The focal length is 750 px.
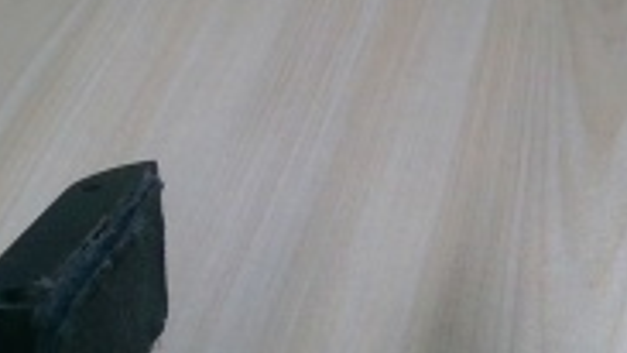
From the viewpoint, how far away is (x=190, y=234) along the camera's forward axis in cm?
18.4

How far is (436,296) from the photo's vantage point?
17.1 cm

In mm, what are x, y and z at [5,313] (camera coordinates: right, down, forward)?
(-28, 12, 68)

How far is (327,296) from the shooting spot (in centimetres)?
17.3

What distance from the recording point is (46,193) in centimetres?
19.4

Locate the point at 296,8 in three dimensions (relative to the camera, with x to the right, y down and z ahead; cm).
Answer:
(-0.5, -5.1, 22.7)

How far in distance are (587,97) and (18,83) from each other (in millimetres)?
160

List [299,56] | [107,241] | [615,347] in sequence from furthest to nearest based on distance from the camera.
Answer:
[299,56] > [615,347] > [107,241]

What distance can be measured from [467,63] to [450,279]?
0.069 meters

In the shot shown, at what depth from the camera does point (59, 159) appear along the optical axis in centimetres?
19.9

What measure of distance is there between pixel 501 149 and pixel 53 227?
13.6 cm

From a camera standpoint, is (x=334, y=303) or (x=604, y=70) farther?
(x=604, y=70)

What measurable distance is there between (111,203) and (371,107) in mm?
124

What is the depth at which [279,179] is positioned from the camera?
0.630 feet

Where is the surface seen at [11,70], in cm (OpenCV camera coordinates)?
(-8.7, -3.1, 21.8)

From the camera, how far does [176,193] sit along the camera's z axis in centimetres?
19.2

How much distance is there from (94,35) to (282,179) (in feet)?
0.259

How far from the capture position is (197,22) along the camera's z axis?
0.741ft

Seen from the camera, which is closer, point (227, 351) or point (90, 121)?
point (227, 351)

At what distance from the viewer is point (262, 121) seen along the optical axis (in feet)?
0.666

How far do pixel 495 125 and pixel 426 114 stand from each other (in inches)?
0.73

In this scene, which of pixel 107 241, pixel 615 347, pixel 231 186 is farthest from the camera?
pixel 231 186

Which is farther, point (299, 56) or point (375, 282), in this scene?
point (299, 56)
